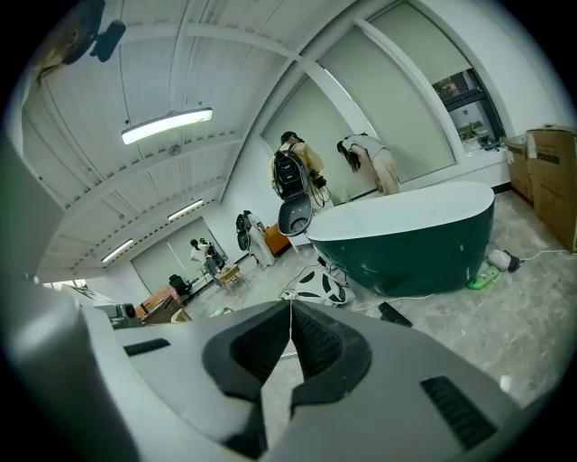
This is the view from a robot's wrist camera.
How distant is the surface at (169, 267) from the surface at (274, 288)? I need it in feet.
approx 16.3ft

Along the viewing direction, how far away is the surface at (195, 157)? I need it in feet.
8.2ft.

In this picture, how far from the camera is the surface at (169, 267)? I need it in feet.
Close to 13.7ft.

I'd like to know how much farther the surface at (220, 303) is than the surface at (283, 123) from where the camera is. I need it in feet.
Around 1.3ft, I think.

